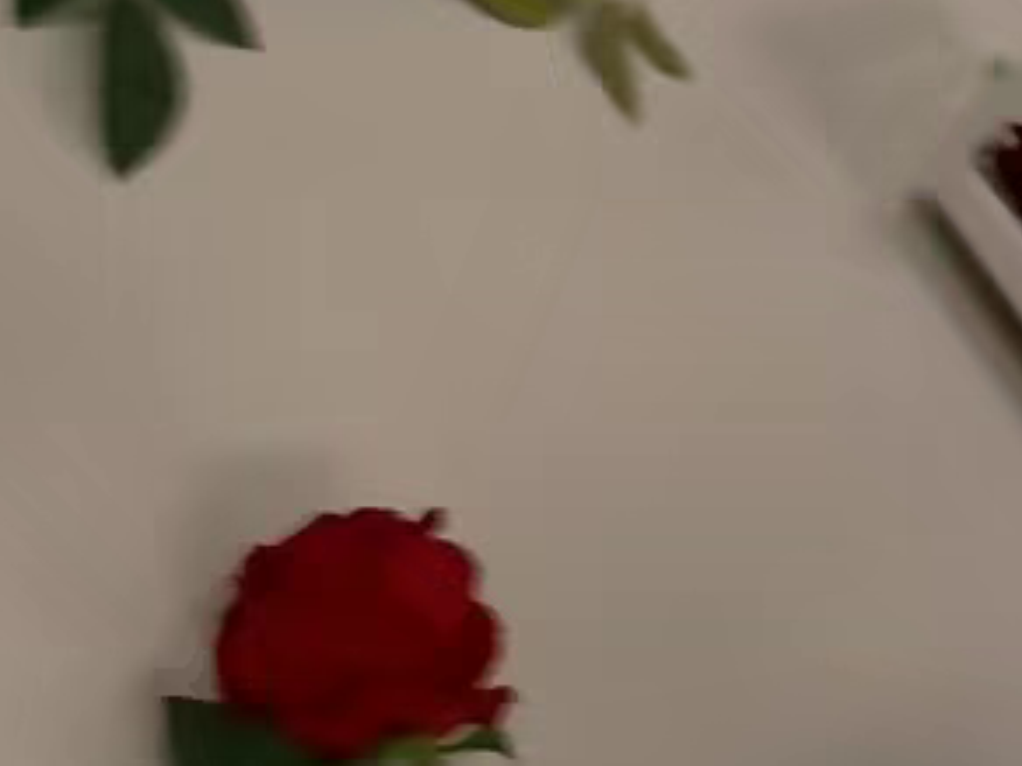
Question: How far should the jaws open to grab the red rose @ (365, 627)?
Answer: 7.2 cm

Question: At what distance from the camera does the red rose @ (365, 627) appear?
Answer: 34.9 cm

